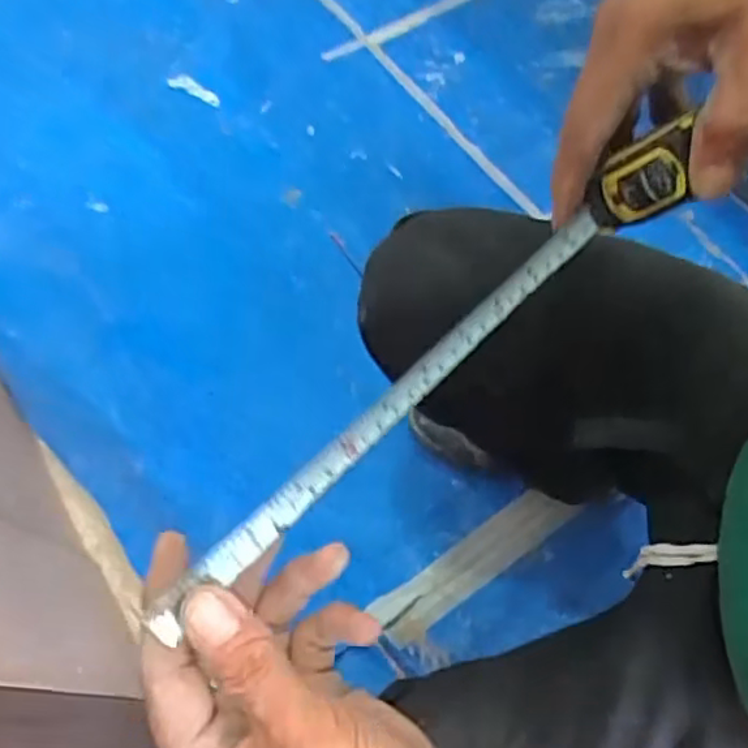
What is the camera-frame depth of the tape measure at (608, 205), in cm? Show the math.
Opposite edges: (146, 616), (692, 135)
Physical size across the line of sight ≈ 31.2 cm
Size in pixels = √((692 − 146)² + (616 − 135)²) = 728 px
Focal length ≈ 770 px
Depth = focal length × physical size ÷ size in pixels = 770 × 31.2 ÷ 728 = 33.0 cm
